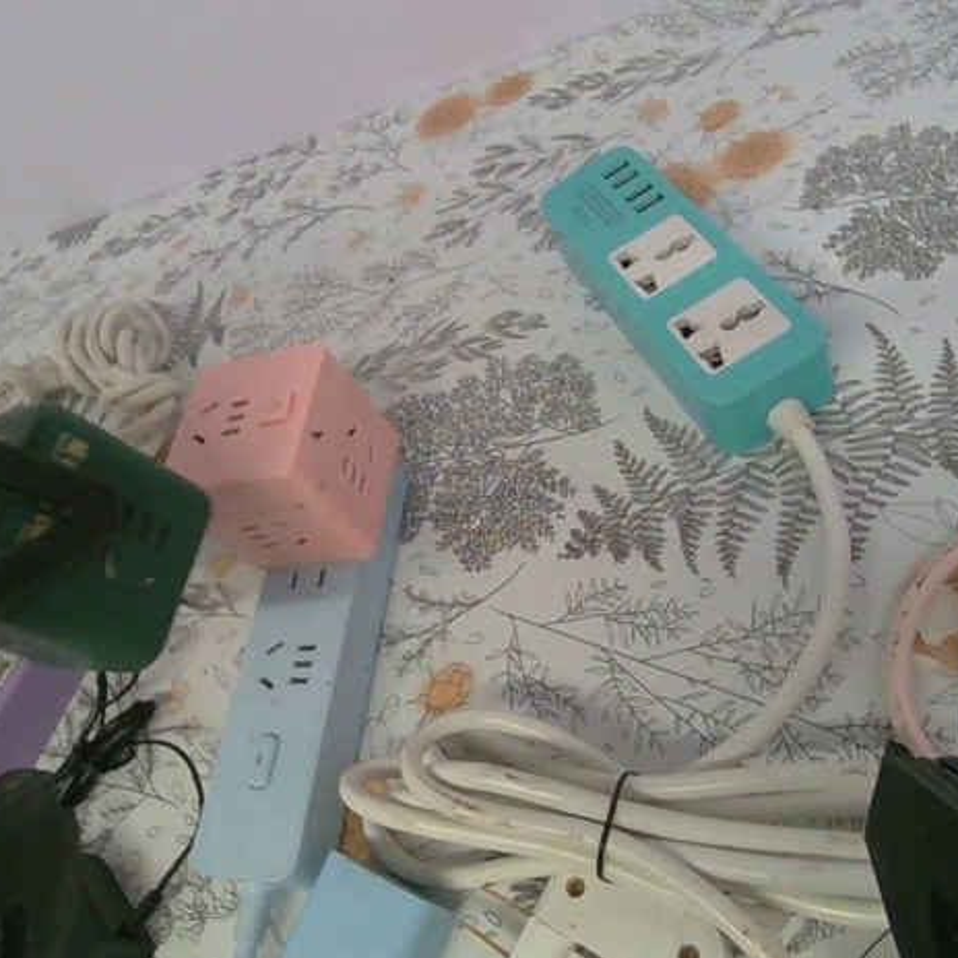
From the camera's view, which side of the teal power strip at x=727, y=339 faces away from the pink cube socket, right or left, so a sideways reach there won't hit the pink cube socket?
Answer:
right
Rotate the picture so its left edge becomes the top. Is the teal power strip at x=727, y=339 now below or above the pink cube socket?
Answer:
below
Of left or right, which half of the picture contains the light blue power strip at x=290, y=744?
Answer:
left
